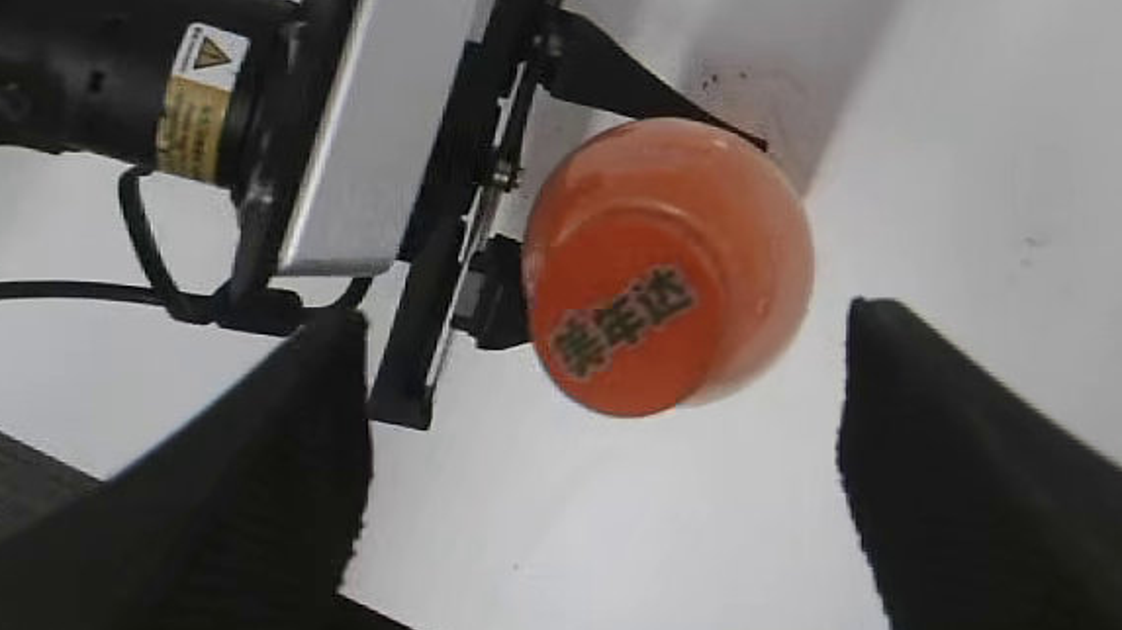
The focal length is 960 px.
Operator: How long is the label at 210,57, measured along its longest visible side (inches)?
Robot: 1.6 inches
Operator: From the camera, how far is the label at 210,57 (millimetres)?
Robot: 246 millimetres
